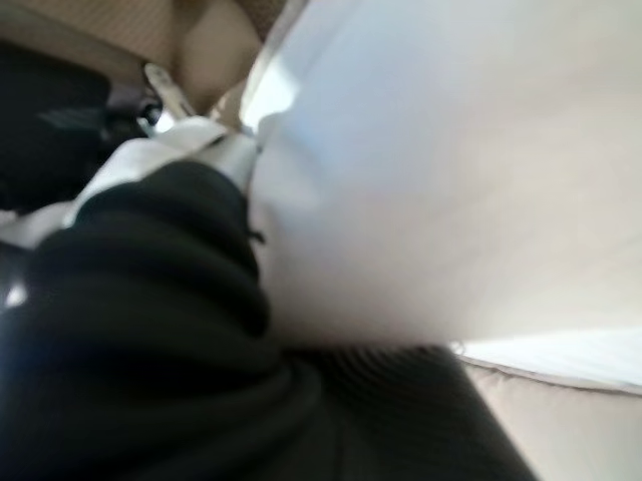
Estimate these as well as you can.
Question: Now find how far the point at 111,319 is from the point at 488,364. Give it in centimetres.
Answer: 95.9

Question: Depth check: which is nearer the camera, the point at 488,364 or the point at 106,334?
Answer: point at 106,334

Question: Let me know the depth of the point at 91,348. Give it in centimetres.
Answer: 4.6

Question: Determine whether the point at 111,319 is located at a distance greater than 2 centimetres from the camera. Return a boolean.
Answer: True

Question: how far the point at 141,337 from the point at 91,348
Give it in centimetres.
Answer: 0.7

